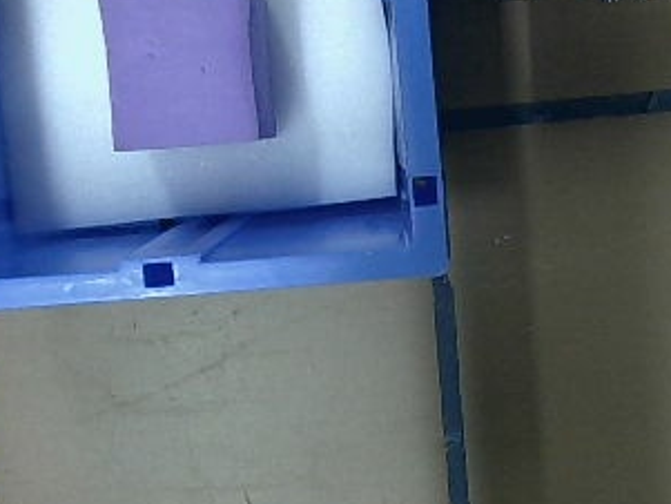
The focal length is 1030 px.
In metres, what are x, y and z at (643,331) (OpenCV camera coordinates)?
(0.145, 0.037, 0.482)

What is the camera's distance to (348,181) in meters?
0.452

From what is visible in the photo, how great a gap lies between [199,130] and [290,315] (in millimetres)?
120

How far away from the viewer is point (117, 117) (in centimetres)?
40.3

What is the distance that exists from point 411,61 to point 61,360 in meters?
0.248

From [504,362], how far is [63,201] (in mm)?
216

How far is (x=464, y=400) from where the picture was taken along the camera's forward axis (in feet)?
1.613

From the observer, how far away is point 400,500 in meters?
0.500

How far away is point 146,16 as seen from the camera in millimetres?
399

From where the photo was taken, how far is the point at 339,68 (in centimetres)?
44.7

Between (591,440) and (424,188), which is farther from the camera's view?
(591,440)

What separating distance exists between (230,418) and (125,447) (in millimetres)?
54

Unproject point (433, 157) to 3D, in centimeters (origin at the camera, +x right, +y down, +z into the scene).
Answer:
(3.3, -3.2, 34.9)

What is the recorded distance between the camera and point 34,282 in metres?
0.362

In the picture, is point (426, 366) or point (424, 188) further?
point (426, 366)

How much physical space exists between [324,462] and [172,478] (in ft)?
0.246

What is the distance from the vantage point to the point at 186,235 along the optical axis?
416 mm

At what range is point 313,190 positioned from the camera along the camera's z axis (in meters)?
0.453

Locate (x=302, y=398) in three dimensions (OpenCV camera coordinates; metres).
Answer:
(-0.016, 0.071, 0.496)

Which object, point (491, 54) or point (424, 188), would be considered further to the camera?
point (491, 54)

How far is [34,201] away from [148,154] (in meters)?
0.055
